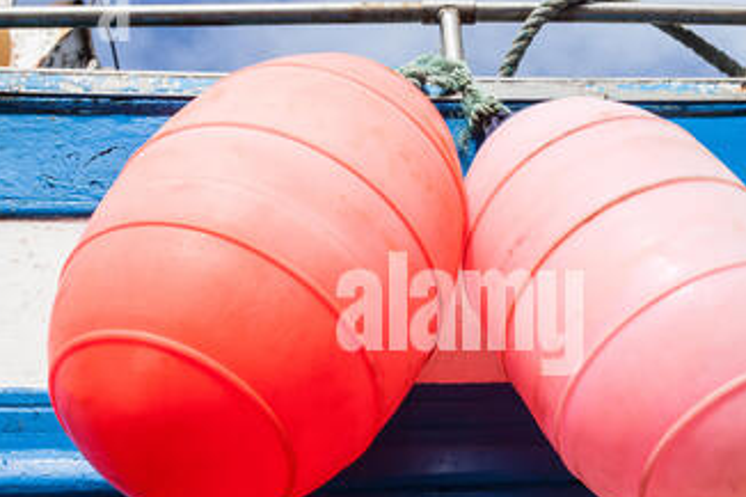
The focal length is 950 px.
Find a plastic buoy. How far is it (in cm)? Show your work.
Location: (252, 285)
Endpoints: (129, 495), (381, 69)
Size in the image = √((381 − 129)² + (495 − 69)²) = 495 px
True size ≈ 62.0 cm
Depth = focal length × true size ÷ size in the image = 950 × 62.0 ÷ 495 = 119.0 cm
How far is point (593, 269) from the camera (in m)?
1.248
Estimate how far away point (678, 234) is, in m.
1.225
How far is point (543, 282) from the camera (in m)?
1.285
